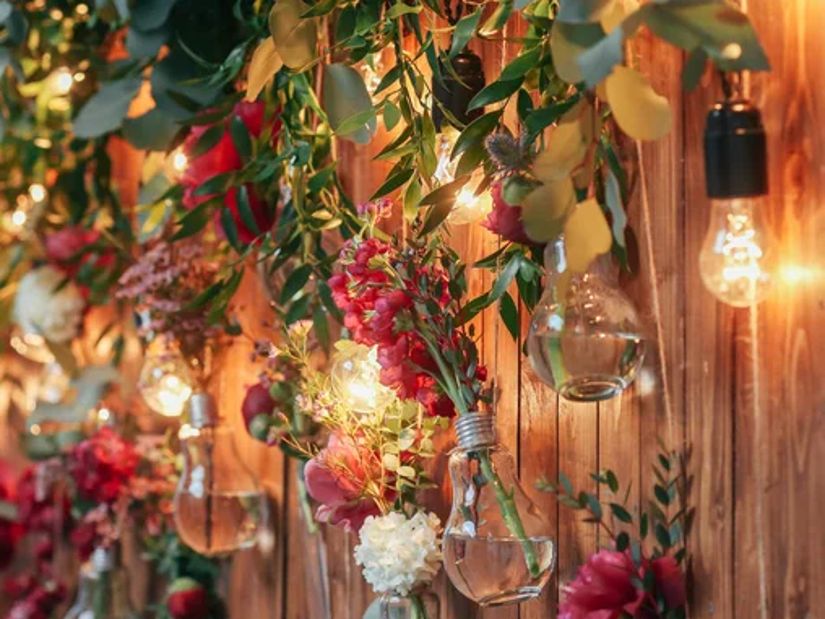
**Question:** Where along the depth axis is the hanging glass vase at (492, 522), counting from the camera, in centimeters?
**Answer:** 166.3 cm.

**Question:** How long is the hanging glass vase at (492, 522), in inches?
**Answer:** 6.1 in.

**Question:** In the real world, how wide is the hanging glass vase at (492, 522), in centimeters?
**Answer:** 7.9 cm.

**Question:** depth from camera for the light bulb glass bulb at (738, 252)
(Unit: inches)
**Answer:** 59.8 in.

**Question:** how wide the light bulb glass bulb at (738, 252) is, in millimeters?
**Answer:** 54 mm.

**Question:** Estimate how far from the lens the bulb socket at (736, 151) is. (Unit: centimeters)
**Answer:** 151.7 cm.

